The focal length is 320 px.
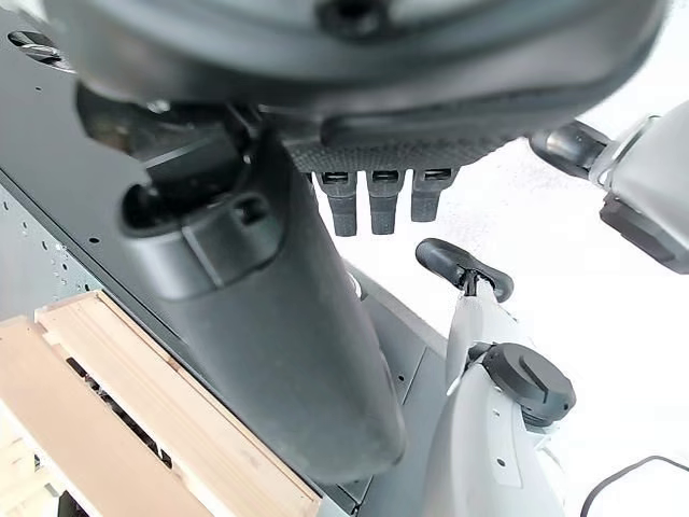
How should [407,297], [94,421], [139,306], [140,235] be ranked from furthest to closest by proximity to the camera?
1. [407,297]
2. [139,306]
3. [94,421]
4. [140,235]

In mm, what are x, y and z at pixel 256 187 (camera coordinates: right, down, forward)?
(-15, -14, 58)

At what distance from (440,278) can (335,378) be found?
623 millimetres

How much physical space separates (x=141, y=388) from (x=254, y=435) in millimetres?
140

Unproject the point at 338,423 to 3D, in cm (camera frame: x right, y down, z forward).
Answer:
(-0.1, 4.0, 8.3)

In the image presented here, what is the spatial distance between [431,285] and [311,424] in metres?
0.631

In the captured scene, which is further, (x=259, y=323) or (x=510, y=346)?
(x=510, y=346)

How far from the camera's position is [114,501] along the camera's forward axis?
0.290 meters

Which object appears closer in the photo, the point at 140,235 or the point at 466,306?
the point at 140,235

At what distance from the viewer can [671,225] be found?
205 millimetres

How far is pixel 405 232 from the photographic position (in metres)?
0.671

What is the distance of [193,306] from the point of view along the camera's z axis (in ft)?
0.200

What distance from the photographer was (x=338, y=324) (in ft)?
0.252

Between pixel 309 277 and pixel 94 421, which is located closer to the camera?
pixel 309 277

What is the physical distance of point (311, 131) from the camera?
6.3 centimetres

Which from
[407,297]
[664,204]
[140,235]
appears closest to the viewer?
[140,235]

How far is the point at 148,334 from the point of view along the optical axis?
0.421 meters

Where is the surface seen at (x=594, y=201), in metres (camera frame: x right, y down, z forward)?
(0.412, -0.107, 0.529)

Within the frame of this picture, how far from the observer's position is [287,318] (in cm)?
6.7

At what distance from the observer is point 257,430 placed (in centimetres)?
8.1

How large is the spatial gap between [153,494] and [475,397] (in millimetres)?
312

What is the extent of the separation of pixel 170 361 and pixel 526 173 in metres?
0.618

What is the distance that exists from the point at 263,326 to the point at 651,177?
0.887ft
